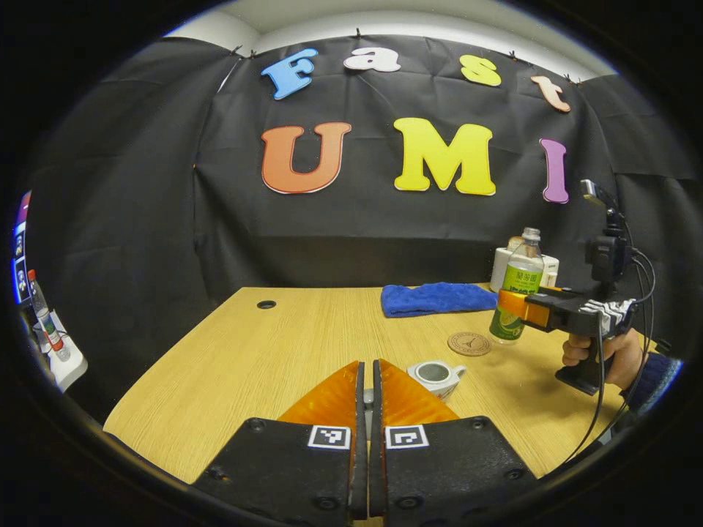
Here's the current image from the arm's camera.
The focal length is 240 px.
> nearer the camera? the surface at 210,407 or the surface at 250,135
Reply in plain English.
Pretty sure it's the surface at 210,407.
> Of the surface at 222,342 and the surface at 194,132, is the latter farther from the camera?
Yes.
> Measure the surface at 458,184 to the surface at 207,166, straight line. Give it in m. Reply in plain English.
Roughly 0.853 m in a straight line.
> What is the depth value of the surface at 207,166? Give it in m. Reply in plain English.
0.653 m, roughly.
